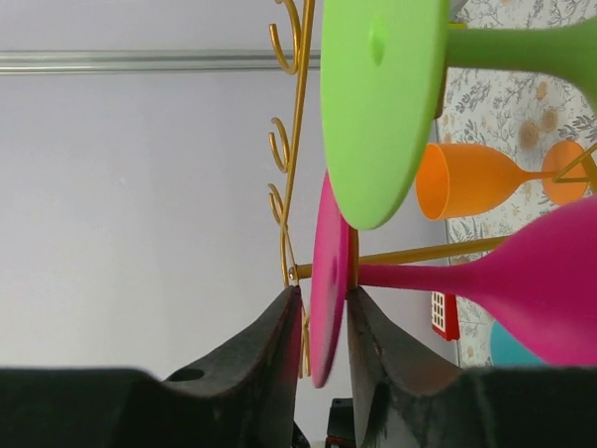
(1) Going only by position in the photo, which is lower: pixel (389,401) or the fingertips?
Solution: In the photo, pixel (389,401) appears lower than the fingertips.
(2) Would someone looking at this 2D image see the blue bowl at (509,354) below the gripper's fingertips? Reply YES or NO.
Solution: YES.
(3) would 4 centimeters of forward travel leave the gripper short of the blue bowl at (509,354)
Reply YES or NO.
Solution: YES
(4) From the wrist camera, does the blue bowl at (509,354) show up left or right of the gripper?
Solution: To center on the blue bowl at (509,354), the arm must translate right.
